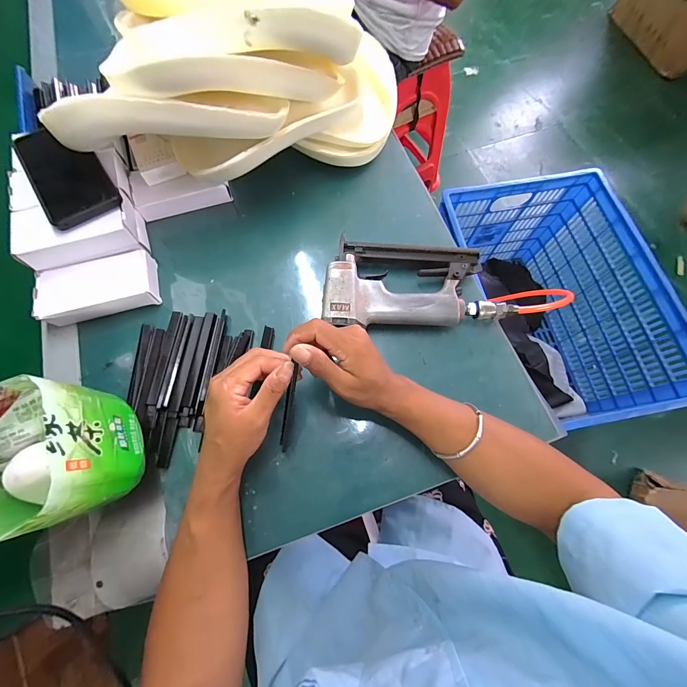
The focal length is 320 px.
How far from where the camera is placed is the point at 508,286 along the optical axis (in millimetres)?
1247

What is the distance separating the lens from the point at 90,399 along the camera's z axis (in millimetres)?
274

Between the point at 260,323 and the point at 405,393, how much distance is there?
196 millimetres

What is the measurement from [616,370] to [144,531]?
1.238 m

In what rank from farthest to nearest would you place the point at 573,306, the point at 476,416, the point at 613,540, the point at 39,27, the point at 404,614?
the point at 573,306
the point at 39,27
the point at 404,614
the point at 476,416
the point at 613,540

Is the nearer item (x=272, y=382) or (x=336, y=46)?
(x=272, y=382)

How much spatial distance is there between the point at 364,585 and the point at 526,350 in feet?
3.287

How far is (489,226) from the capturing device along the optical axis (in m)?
1.072

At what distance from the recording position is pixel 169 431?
350 mm

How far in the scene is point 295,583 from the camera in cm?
43.4

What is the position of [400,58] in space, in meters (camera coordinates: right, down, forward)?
(0.140, -0.703, 0.795)

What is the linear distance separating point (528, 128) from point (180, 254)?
6.162 ft

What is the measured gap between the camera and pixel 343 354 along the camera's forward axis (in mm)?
279

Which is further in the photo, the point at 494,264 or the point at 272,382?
the point at 494,264

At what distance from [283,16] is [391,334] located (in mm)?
337

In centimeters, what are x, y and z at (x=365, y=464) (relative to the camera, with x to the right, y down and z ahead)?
(2.4, 13.1, 35.0)

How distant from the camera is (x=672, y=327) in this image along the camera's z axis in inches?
31.12

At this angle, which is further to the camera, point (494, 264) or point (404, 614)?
point (494, 264)

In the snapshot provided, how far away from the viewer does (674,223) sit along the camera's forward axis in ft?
4.348

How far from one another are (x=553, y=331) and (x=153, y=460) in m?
1.325

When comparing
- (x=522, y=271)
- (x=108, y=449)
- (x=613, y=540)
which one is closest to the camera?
(x=613, y=540)

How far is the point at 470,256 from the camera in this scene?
409 millimetres

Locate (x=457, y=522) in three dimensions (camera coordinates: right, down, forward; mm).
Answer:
(168, 264, 475)
